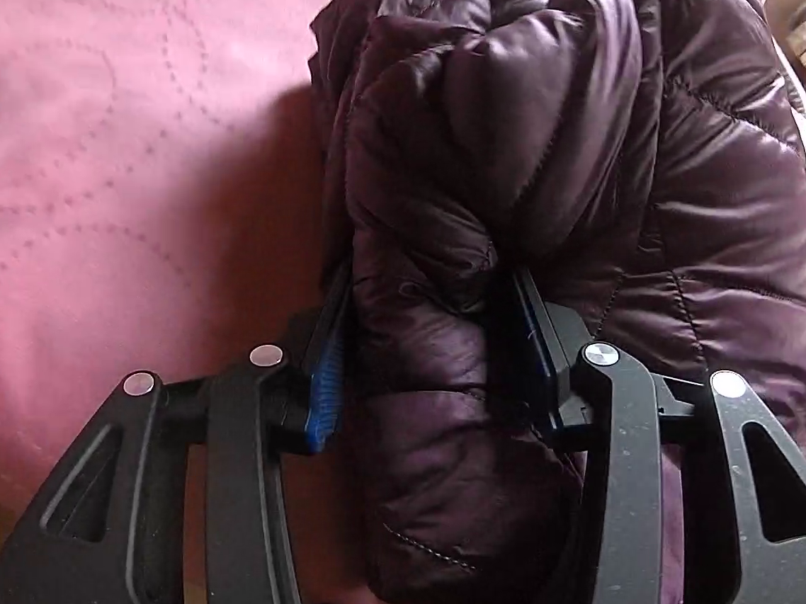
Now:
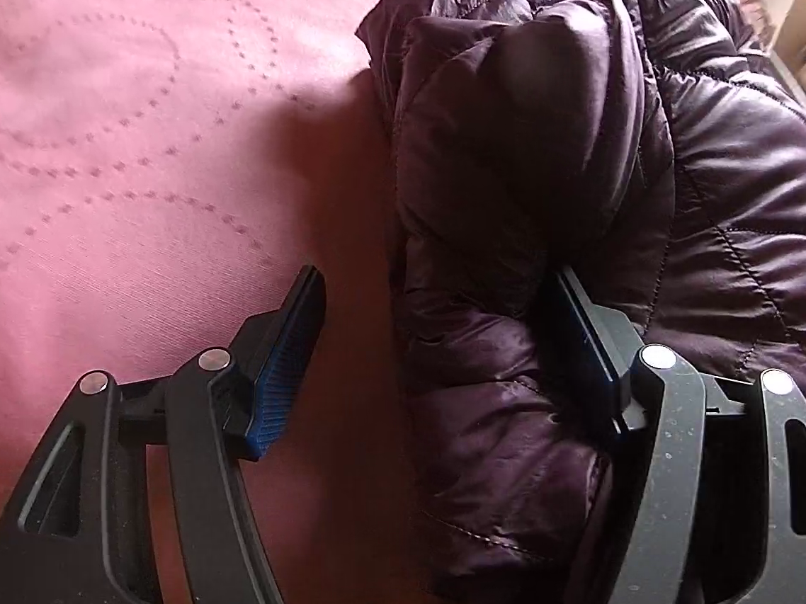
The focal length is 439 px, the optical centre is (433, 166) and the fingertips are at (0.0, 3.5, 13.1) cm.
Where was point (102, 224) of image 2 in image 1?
[58, 256]
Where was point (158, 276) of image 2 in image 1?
[103, 301]
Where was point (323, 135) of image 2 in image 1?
[243, 160]
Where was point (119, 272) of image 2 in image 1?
[73, 298]
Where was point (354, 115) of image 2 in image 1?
[275, 135]
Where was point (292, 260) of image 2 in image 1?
[210, 284]
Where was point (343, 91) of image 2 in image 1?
[266, 110]
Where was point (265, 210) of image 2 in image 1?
[187, 239]
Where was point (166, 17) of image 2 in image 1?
[107, 38]
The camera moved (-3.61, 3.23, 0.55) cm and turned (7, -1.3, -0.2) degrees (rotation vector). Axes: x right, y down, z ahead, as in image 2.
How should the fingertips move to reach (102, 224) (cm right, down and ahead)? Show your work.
Same point in image 1: (58, 256)
Lens distortion: too large to triangulate
Depth by eye ≈ 12.1 cm
Right of the camera ≈ -11.6 cm
Down from the camera ≈ 2.0 cm
Offset = (right, down, depth) − fingertips = (-11.6, 2.0, 12.1) − (0.0, 3.5, 13.1) = (-11.6, -1.5, -1.0) cm
Would closing now pinch that exact spot? no
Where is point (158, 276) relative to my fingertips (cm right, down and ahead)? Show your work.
Same point in image 1: (103, 301)
Lens distortion: too large to triangulate
Depth by eye ≈ 12.1 cm
Right of the camera ≈ -9.1 cm
Down from the camera ≈ 3.6 cm
Offset = (right, down, depth) − fingertips = (-9.1, 3.6, 12.1) − (0.0, 3.5, 13.1) = (-9.1, 0.1, -1.0) cm
Would closing now pinch that exact spot? no
